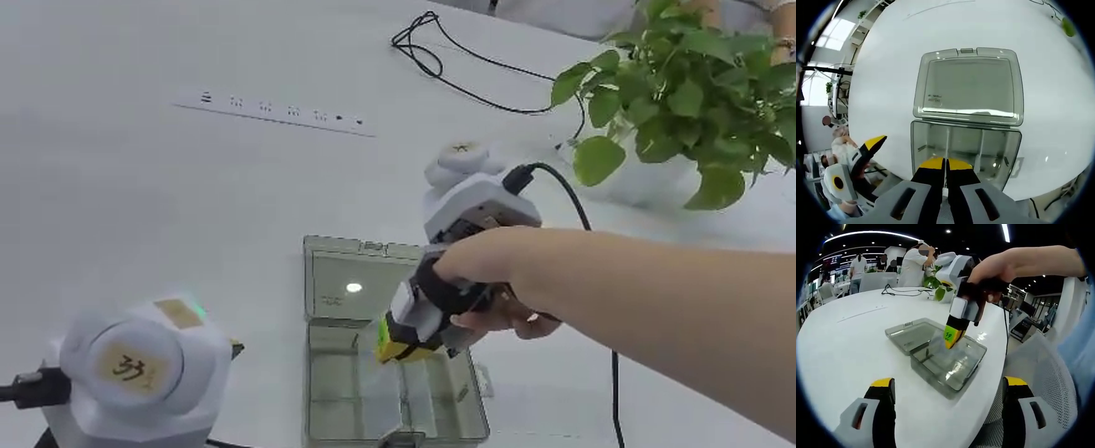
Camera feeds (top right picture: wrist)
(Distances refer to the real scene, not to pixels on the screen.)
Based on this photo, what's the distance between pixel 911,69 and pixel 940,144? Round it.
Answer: About 0.17 metres
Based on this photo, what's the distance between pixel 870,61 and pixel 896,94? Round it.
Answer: About 0.27 metres
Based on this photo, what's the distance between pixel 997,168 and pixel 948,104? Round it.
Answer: About 0.15 metres
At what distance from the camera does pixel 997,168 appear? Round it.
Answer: About 0.14 metres
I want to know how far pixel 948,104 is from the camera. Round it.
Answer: About 0.14 metres
